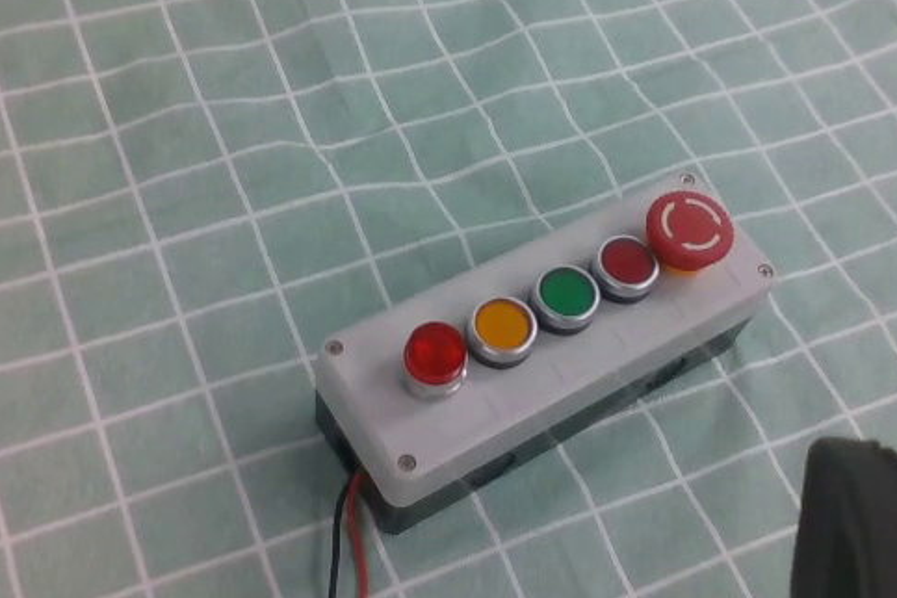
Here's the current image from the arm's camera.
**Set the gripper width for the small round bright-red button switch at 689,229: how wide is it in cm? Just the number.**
3.9

